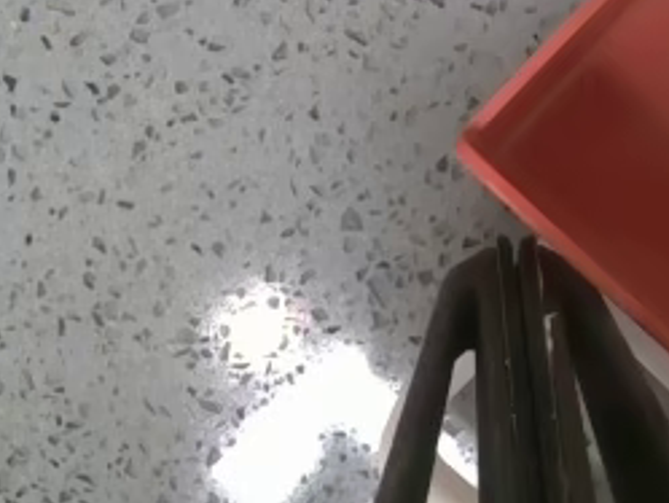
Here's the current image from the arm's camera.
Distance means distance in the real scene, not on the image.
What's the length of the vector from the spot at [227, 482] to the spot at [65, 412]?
3.9 cm
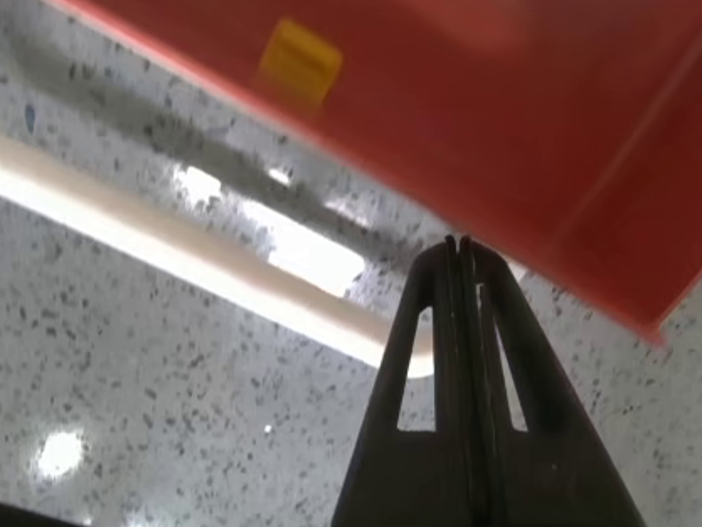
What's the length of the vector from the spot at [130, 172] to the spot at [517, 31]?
12.2 cm
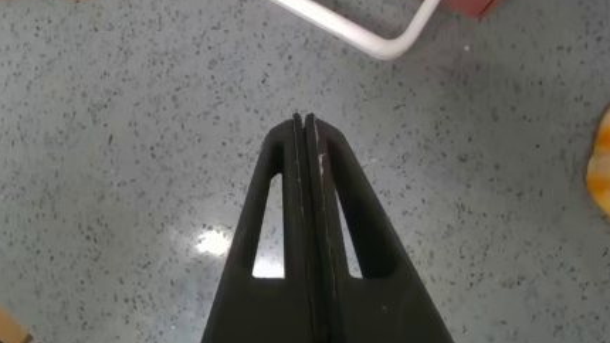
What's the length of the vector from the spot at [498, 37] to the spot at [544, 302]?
16.0 cm
